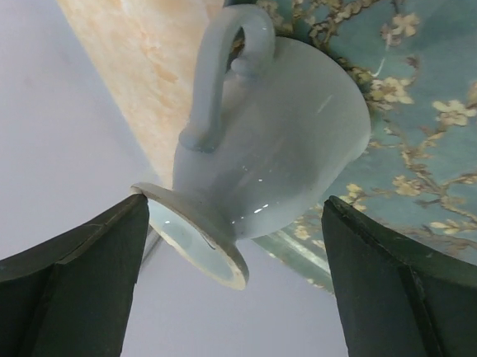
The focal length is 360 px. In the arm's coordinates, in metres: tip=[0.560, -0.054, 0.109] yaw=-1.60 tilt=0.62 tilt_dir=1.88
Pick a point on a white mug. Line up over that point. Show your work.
White mug: pixel (274, 134)
Where the gripper would land: (232, 205)
Gap right in the picture ≈ 0.001 m
Gap up in the picture ≈ 0.020 m
Picture right, in the arm's axes = (cos(yaw), sin(yaw)) = (cos(-1.60), sin(-1.60)) = (-0.029, -1.000)
Picture up, in the arm's axes = (-sin(yaw), cos(yaw)) = (1.000, -0.029)
Move = gap right * picture right + gap up * picture up = 0.001 * (-0.029, -1.000) + 0.020 * (1.000, -0.029) = (0.020, -0.002) m
Goal = tip + move = (0.560, -0.054) + (0.020, -0.002) = (0.580, -0.056) m
Distance to move = sqrt(0.020^2 + (-0.002)^2) = 0.02010 m
Already lined up (within 0.02 m)? 0.02010 >= 0.02, so no
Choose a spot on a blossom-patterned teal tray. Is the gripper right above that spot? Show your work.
Blossom-patterned teal tray: pixel (449, 33)
Where the gripper would land: (232, 205)
Gap right in the picture ≈ 0.038 m
Gap up in the picture ≈ 0.052 m
Picture right, in the arm's axes = (cos(yaw), sin(yaw)) = (cos(-1.60), sin(-1.60)) = (-0.029, -1.000)
Picture up, in the arm's axes = (-sin(yaw), cos(yaw)) = (1.000, -0.029)
Move = gap right * picture right + gap up * picture up = 0.038 * (-0.029, -1.000) + 0.052 * (1.000, -0.029) = (0.051, -0.040) m
Goal = tip + move = (0.560, -0.054) + (0.051, -0.040) = (0.611, -0.094) m
Distance to move = sqrt(0.051^2 + (-0.040)^2) = 0.065 m
Lined up (within 0.02 m)? 0.065 >= 0.02, so no
